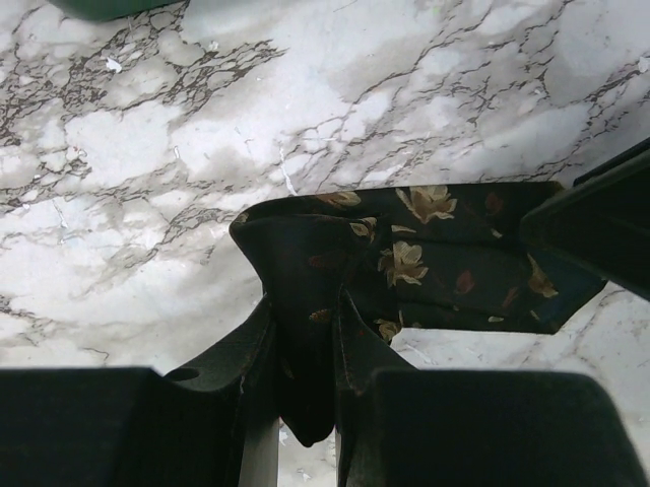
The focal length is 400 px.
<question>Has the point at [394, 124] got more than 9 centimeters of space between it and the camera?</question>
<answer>Yes.</answer>
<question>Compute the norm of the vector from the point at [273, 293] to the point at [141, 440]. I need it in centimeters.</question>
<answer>My estimate is 8.1 centimeters.</answer>
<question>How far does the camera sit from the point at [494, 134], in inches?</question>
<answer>The depth is 8.3 inches.</answer>
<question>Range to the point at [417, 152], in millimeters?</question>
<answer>I'd say 211 millimeters.</answer>
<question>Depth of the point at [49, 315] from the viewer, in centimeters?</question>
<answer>Close to 22.3 centimeters.</answer>
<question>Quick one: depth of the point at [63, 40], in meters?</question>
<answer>0.212 meters, roughly.</answer>
